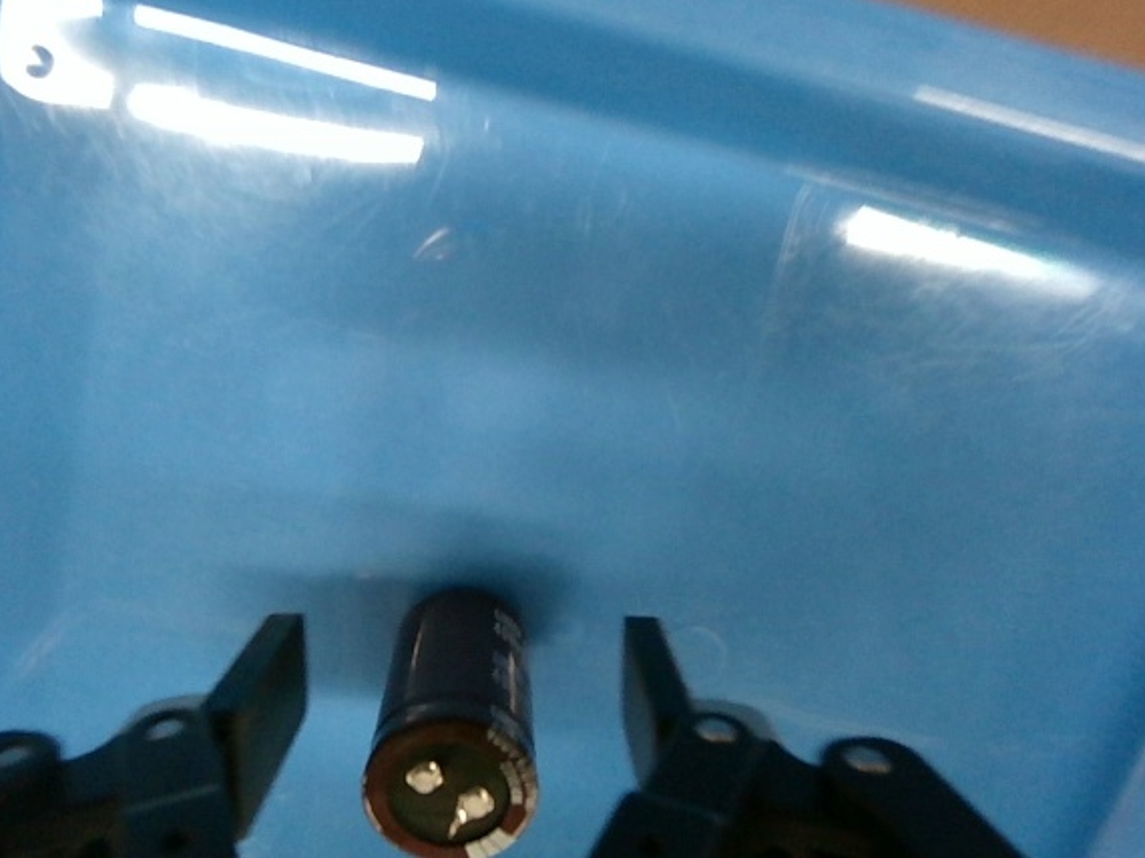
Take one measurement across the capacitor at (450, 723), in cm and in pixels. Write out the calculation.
True span ~ 2.7 cm
Edges: (378, 723), (531, 723)
Span in pixels = 531 - 378 = 153 px
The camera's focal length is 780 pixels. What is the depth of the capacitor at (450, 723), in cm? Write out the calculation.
Distance = focal length * true span / span in pixels = 780 * 2.7 / 153 = 13.8 cm
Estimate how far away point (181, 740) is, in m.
0.11
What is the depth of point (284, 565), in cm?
17.1
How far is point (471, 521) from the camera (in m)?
0.17
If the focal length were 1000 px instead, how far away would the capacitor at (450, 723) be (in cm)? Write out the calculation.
Distance = focal length * true span / span in pixels = 1000 * 2.7 / 153 = 17.6 cm
